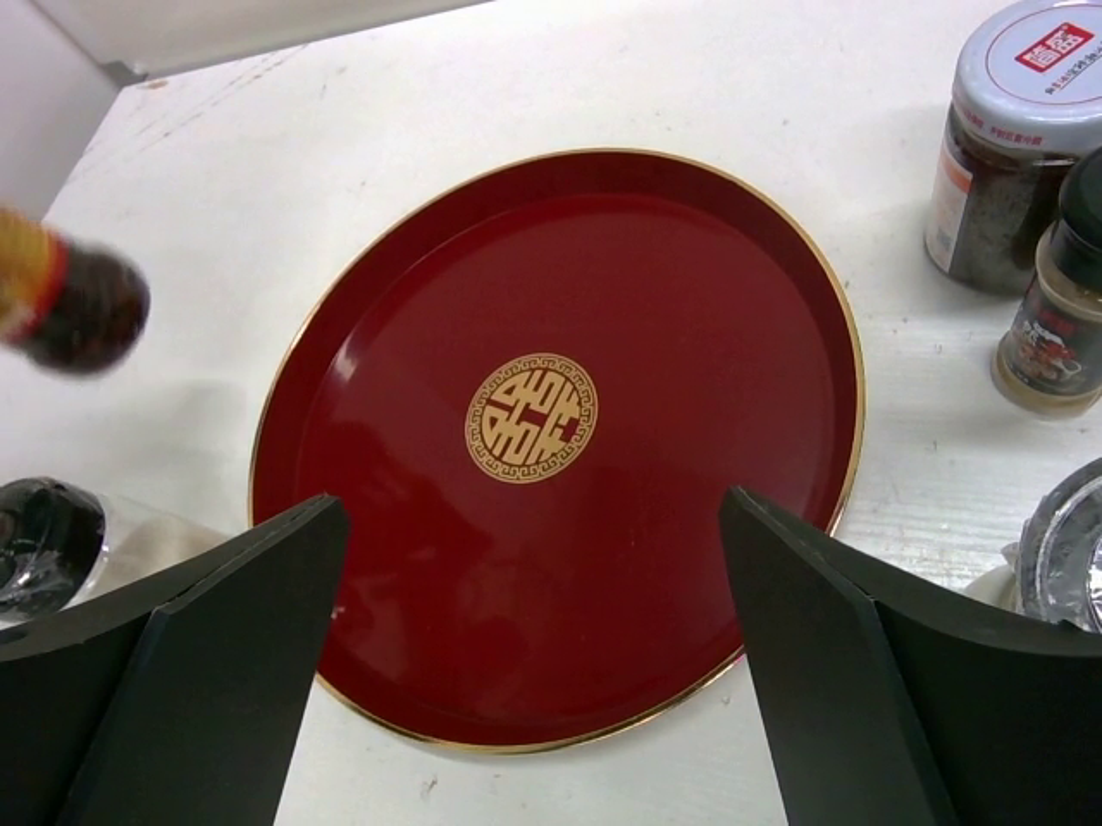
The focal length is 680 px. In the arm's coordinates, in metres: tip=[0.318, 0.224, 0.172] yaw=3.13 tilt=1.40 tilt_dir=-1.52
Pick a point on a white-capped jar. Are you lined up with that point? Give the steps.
White-capped jar: pixel (1027, 86)
Spot straight below the gripper: (674, 635)
Error right in the image ≈ 0.149 m
Error up in the image ≈ 0.140 m
Image right, in the arm's axes = (cos(yaw), sin(yaw)) = (cos(3.13), sin(3.13)) = (-1.000, 0.012)
Image up, in the arm's axes = (-sin(yaw), cos(yaw)) = (-0.012, -1.000)
Move = error right · image right + error up · image up = 0.149 · (-1.000, 0.012) + 0.140 · (-0.012, -1.000) = (-0.151, -0.138) m
Goal = tip + move = (0.318, 0.224) + (-0.151, -0.138) = (0.167, 0.086) m
Distance to move = √((-0.151)² + (-0.138)²) = 0.205 m
Lined up (within 0.02 m)? 0.205 ≥ 0.02, so no
